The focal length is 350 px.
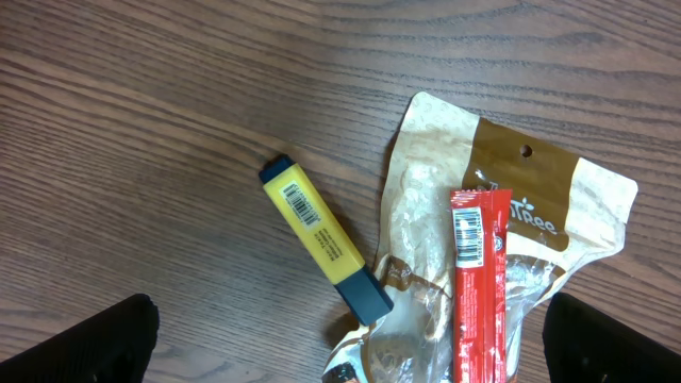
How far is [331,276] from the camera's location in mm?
210

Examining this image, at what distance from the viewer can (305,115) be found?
0.693 ft

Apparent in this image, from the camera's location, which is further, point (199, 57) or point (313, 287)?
point (313, 287)

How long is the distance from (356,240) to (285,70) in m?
0.115

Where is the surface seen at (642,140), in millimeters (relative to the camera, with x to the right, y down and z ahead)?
(192, -33, 219)

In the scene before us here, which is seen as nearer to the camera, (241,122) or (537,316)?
(241,122)

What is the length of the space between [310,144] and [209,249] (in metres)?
0.097

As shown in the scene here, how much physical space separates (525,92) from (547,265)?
10.5cm

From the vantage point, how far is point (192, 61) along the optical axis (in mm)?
203

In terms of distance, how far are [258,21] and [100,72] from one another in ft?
0.324

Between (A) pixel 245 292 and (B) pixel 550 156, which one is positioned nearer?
(B) pixel 550 156

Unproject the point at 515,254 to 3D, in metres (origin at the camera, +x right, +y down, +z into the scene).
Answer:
(0.101, 0.036, 0.199)

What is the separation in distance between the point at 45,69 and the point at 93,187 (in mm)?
73

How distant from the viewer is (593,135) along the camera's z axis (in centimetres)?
21.7

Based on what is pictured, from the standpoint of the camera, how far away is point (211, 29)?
0.200m

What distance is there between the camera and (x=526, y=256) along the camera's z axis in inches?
7.83

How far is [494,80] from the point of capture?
209 mm

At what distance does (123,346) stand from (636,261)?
29.8 cm

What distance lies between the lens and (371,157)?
217 mm

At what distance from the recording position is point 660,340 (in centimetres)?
24.9

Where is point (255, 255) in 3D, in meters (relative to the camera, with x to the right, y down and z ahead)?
(-0.057, 0.042, 0.229)
